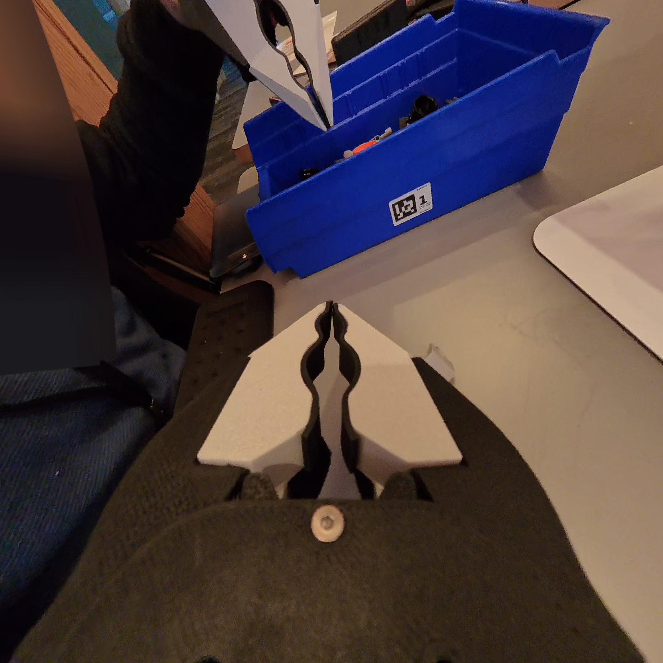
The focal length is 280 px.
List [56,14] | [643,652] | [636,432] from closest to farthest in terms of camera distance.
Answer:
[643,652]
[636,432]
[56,14]

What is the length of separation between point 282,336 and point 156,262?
16.45 inches

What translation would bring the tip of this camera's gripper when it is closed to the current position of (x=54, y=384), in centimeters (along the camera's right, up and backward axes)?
(-19.2, -5.1, -4.0)

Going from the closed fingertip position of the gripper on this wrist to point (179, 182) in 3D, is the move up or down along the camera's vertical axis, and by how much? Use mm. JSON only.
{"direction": "up", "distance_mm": 184}

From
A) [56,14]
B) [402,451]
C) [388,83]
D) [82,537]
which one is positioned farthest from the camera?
[56,14]

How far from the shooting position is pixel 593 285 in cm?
19.7

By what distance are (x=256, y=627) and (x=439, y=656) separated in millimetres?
25

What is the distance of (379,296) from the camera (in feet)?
0.876

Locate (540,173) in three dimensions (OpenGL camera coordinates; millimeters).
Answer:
(202, 153, -269)

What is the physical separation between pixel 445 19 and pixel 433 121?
22.6 cm

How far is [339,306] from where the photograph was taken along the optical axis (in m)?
0.131

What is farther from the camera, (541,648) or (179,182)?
(179,182)

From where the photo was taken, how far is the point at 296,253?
28.4cm

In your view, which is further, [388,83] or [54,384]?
[388,83]

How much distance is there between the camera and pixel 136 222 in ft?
1.281

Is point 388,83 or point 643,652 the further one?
point 388,83

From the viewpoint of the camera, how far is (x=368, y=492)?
186 mm

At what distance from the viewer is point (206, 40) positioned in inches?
9.94

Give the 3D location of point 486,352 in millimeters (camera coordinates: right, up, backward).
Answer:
(113, -15, -204)

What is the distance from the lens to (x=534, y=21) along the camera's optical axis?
8.95 inches

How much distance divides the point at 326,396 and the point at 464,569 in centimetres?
19.2

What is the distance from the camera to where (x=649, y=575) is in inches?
5.01

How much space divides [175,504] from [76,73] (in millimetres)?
634

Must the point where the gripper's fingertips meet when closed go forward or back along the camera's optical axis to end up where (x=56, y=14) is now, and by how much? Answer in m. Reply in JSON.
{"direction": "forward", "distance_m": 0.243}

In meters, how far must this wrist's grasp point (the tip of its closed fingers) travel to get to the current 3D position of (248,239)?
0.267

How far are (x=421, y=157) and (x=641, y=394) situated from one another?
0.218 meters

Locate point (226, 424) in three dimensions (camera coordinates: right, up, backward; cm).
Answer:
(-2.7, -2.4, -7.1)
